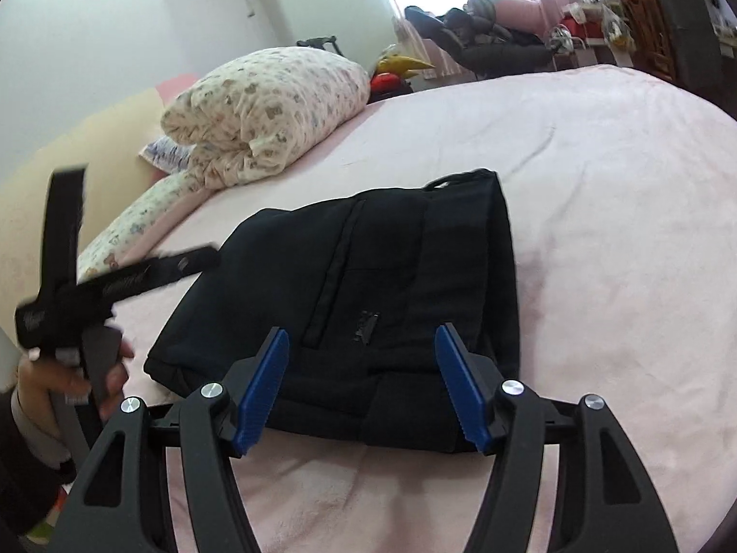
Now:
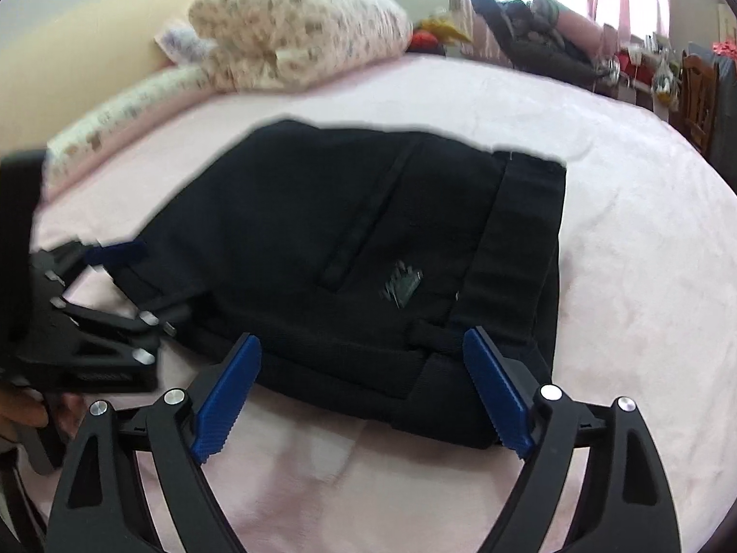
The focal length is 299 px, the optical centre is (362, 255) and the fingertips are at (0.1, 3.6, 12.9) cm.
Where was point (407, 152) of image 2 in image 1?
[354, 214]
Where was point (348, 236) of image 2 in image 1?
[320, 302]
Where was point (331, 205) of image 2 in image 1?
[305, 280]
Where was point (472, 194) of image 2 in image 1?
[406, 231]
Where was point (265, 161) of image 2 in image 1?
[251, 257]
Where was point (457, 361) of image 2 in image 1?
[409, 373]
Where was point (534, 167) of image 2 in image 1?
[459, 184]
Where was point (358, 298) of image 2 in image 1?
[333, 348]
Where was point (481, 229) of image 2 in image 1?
[417, 258]
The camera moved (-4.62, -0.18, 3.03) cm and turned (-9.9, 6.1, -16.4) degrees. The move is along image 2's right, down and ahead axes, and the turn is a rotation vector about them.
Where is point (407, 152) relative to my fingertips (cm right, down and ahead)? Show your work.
Match in image 1: (354, 214)
Lens distortion: small
With the camera's turn undone = (354, 214) rotated by (9.9, -6.1, 16.4) degrees = (341, 154)
Parallax in x = 341 − 407 = -66 px
Pixels from centre = 341 − 362 = -21 px
Depth = (focal length × move right − pixels from centre × move ahead) / parallax = (299 × (-4.62) − (-21) × 3.03) / (-66) = (-1381.38 − (-63.63)) / (-66) = -1317.75 / (-66) = 20.0 cm
Right of the camera ≈ 3.2 cm
Down from the camera ≈ -7.2 cm
From the fingertips = (right, down, depth) − fingertips = (3.2, -7.2, 20.0) − (0.1, 3.6, 12.9) = (3.1, -10.8, 7.1) cm
Between the fingers? no
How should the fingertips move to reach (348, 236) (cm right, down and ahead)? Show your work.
Match in image 1: (320, 302)
Lens distortion: small
With the camera's turn undone = (320, 302) rotated by (9.9, -6.1, 16.4) degrees = (283, 233)
Parallax in x = 283 − 348 = -65 px
Pixels from centre = 283 − 362 = -79 px
Depth = (focal length × move right − pixels from centre × move ahead) / parallax = (299 × (-4.62) − (-79) × 3.03) / (-65) = (-1381.38 − (-239.37)) / (-65) = -1142.01 / (-65) = 17.6 cm
Right of the camera = (x − centre x) × depth / focal length = (348 − 362) × 17.6 / 299 = -0.8 cm
Down from the camera = (y − centre y) × depth / focal length = (236 − 255) × 17.6 / 299 = -1.1 cm
From the fingertips = (right, down, depth) − fingertips = (-0.8, -1.1, 17.6) − (0.1, 3.6, 12.9) = (-0.9, -4.7, 4.7) cm
Between the fingers? no
